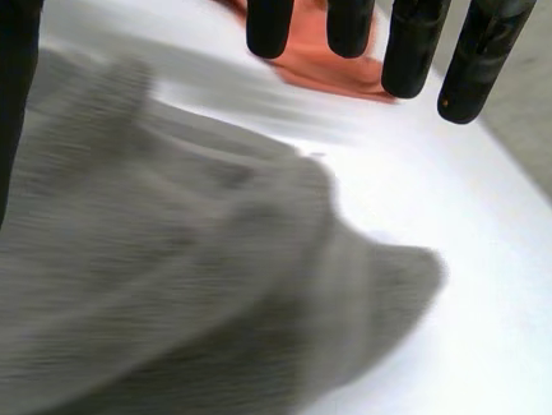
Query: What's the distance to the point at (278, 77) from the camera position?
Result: 509 mm.
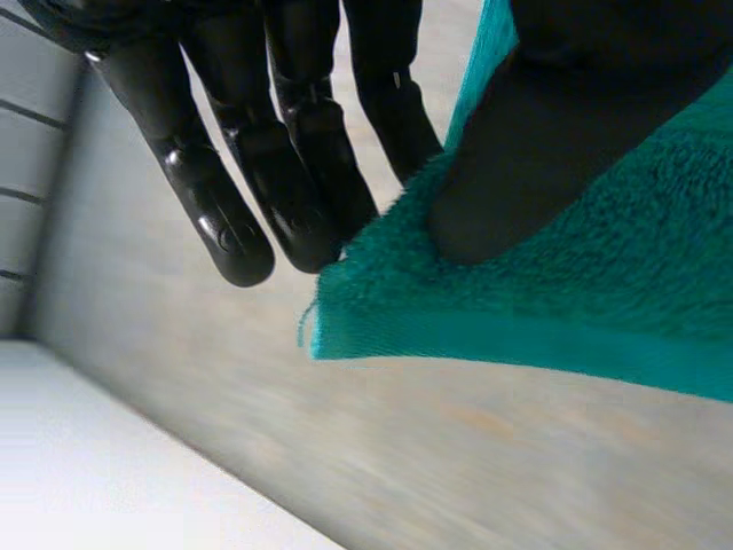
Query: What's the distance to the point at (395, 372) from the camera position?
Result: 599 mm.
